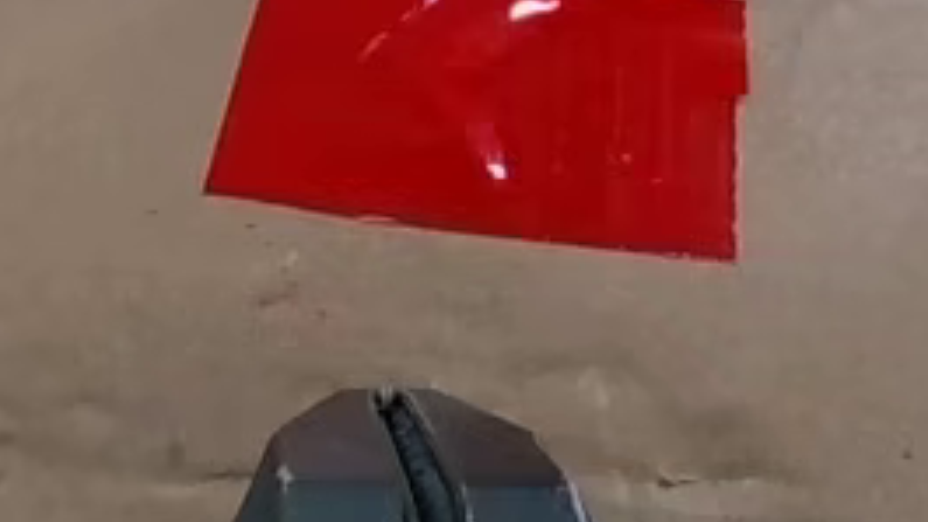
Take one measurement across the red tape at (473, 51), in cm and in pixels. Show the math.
Physical size ≈ 4.3 cm
Edge pixels: (252, 27), (743, 82)
Apparent size = sqrt((743 - 252)^2 + (82 - 27)^2) = 494 px
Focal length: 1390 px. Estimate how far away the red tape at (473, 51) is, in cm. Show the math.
Distance from the camera = focal length * physical size / apparent size = 1390 * 4.3 / 494 = 12.1 cm
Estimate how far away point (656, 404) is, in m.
0.103
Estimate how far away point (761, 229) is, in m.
0.110
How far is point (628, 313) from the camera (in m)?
0.107
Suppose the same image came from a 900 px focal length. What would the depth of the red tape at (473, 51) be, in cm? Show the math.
Distance from the camera = focal length * physical size / apparent size = 900 * 4.3 / 494 = 7.8 cm
